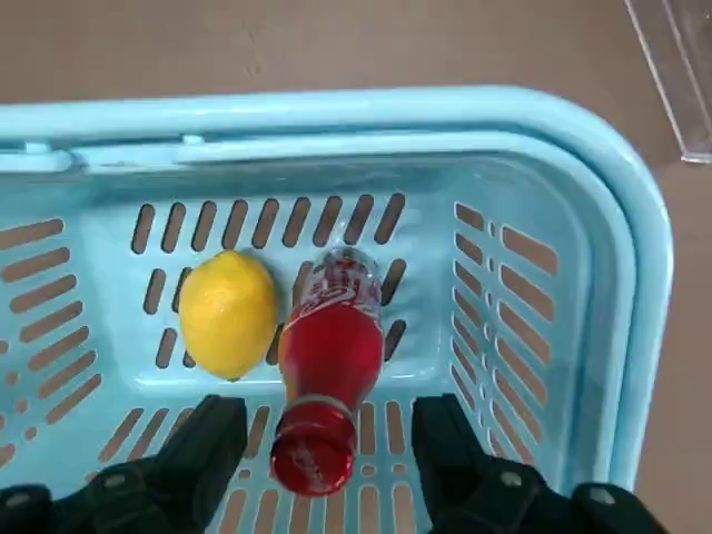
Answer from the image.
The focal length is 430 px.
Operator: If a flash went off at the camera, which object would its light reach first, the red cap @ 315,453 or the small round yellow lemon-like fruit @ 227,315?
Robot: the red cap
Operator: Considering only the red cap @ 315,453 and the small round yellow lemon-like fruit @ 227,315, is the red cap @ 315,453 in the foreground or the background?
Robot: the foreground
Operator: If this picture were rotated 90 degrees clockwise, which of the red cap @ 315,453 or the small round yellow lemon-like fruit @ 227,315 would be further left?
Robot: the red cap
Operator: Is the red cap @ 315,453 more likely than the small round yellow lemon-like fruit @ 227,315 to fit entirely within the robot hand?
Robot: yes
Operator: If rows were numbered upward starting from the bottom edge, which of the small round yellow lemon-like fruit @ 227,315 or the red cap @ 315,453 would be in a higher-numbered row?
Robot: the small round yellow lemon-like fruit
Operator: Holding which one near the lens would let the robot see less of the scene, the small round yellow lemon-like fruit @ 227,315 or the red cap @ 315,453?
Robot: the small round yellow lemon-like fruit
